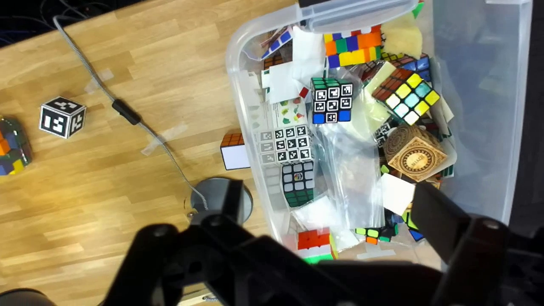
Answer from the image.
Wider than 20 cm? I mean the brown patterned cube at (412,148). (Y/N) N
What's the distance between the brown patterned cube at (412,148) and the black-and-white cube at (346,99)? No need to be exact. around 12 cm
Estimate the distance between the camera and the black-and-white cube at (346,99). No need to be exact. around 45 cm
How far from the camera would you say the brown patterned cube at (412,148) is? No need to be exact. around 44 cm
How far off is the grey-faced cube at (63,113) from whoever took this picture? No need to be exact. around 57 cm
